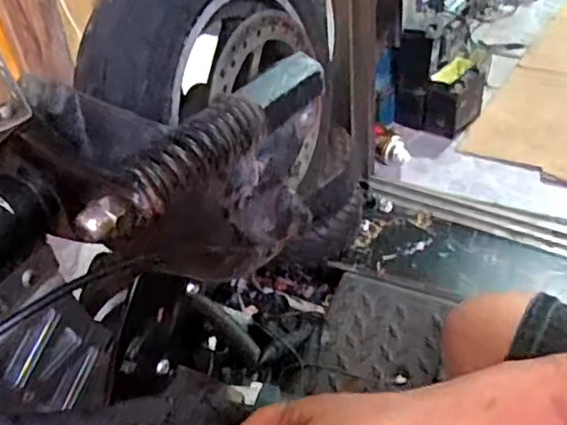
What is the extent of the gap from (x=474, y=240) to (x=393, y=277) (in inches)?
6.74

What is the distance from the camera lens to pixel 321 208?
1.095 m

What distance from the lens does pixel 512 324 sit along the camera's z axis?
0.569 meters

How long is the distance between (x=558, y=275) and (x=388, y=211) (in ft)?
1.047

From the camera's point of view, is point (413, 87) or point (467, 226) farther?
point (413, 87)

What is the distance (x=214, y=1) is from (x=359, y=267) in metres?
0.790

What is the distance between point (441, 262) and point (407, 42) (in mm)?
505

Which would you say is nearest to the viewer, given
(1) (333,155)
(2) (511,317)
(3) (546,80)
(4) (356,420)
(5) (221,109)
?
(4) (356,420)

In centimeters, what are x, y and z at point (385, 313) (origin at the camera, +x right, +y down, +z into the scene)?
(16.6, 16.4, 105.8)

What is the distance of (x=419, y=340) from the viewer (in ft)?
3.355

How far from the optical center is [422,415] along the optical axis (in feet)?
0.977

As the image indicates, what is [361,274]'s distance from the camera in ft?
3.697

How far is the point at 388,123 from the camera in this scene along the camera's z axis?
4.664 feet

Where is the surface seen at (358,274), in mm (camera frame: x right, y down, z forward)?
(130, 107, 1126)

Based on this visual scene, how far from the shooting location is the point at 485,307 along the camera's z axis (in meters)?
0.583

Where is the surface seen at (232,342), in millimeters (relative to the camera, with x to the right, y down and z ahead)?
(-80, 204, 1019)

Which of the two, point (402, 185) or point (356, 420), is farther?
point (402, 185)

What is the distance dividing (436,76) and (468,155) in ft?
0.623

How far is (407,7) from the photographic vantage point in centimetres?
134.7

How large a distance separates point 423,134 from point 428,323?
0.536 m

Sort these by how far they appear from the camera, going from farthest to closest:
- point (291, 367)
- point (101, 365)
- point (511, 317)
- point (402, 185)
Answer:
point (402, 185)
point (291, 367)
point (511, 317)
point (101, 365)

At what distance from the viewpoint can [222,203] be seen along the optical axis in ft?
1.362

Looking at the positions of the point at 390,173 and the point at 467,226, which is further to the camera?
the point at 390,173
